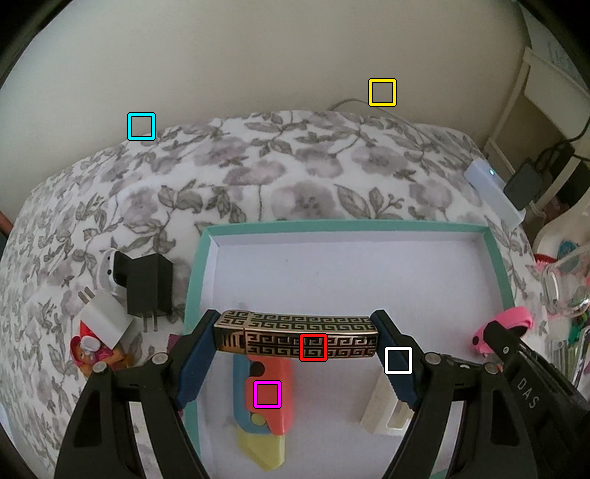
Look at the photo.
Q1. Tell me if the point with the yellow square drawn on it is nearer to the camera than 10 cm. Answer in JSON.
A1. {"value": false}

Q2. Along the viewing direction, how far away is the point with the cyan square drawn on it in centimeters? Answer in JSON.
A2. {"value_cm": 33.5}

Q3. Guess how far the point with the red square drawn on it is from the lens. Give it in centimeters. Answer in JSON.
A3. {"value_cm": 10.0}

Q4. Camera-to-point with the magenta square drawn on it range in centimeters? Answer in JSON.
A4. {"value_cm": 13.1}

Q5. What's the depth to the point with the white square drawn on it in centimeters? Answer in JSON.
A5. {"value_cm": 7.9}

